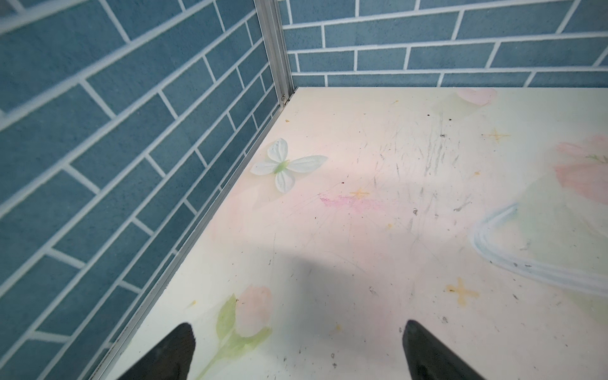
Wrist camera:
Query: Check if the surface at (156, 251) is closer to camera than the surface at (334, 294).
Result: No.
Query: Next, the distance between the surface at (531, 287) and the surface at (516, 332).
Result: 4.2 cm.
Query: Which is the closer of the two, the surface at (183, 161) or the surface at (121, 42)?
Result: The surface at (121, 42).
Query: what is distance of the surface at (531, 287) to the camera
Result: 18.2 cm.
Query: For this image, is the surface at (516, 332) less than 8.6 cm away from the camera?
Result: No.
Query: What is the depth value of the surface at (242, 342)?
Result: 20.1 cm.
